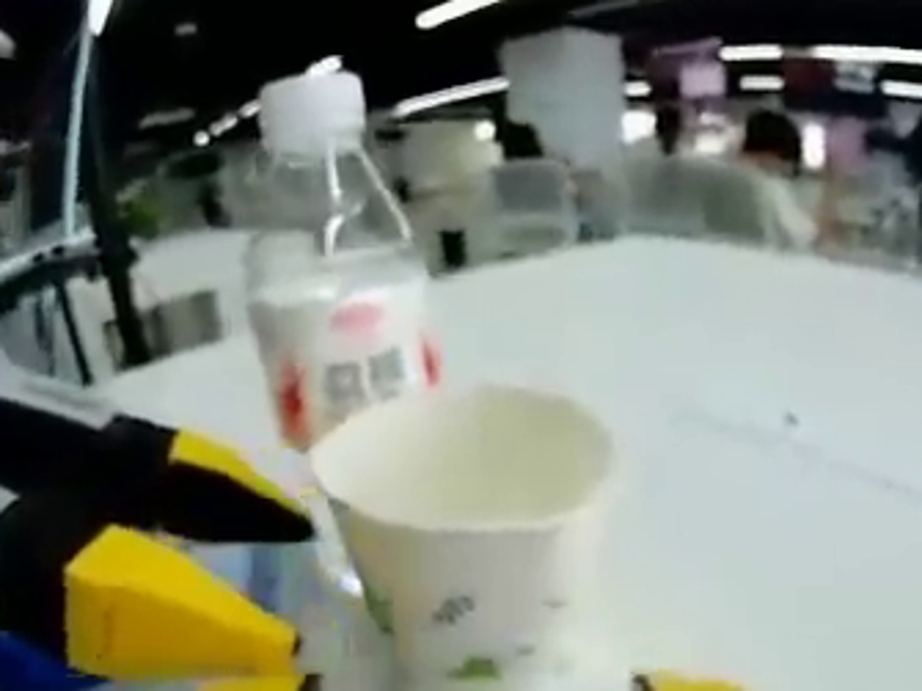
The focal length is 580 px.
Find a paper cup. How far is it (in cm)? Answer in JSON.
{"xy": [488, 623], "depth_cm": 12.2}
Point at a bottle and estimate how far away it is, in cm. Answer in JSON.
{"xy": [337, 265], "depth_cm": 15.7}
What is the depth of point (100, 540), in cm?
9.7
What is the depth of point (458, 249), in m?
4.65
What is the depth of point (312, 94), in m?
0.14
